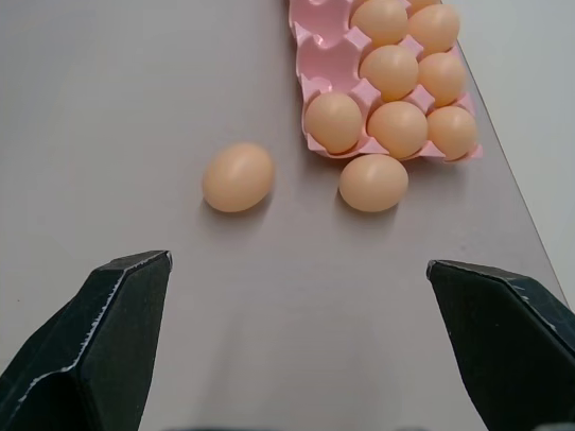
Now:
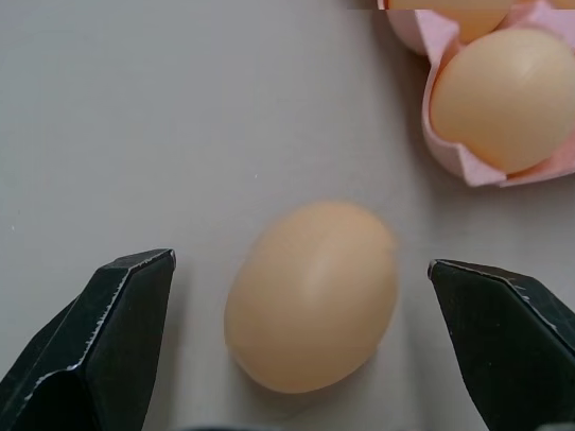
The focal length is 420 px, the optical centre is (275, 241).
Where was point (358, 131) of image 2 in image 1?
[277, 127]
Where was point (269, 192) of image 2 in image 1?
[230, 144]
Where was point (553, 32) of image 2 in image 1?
[364, 97]
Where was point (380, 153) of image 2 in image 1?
[285, 138]
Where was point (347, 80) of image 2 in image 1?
[278, 104]
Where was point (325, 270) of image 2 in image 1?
[239, 160]
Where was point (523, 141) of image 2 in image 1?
[333, 136]
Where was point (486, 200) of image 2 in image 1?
[328, 165]
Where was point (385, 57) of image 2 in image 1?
[300, 98]
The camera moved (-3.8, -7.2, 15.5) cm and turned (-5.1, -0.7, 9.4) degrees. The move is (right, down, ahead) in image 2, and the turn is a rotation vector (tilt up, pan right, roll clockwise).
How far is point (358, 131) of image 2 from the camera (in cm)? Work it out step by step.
In image 1: (277, 127)
Lens distortion: small
Without the rotation = (277, 127) rotated by (5.1, 0.7, -9.4) degrees = (260, 87)
Parallax in x = 260 - 358 = -98 px
Pixels from centre = 260 - 275 = -15 px
Depth = (focal length × move right - pixels from centre × move ahead) / parallax = (420 × (-3.8) - (-15) × 15.5) / (-98) = (-1596 - (-232.5)) / (-98) = -1363.5 / (-98) = 13.9 cm
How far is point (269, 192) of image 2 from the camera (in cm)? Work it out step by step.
In image 1: (230, 144)
Lens distortion: small
Without the rotation = (230, 144) rotated by (5.1, 0.7, -9.4) degrees = (215, 113)
Parallax in y = 113 - 192 = -79 px
Pixels from centre = 113 - 241 = -128 px
Depth = (focal length × move down - pixels from centre × move ahead) / parallax = (420 × (-7.2) - (-128) × 15.5) / (-79) = (-3024 - (-1984)) / (-79) = -1040 / (-79) = 13.2 cm
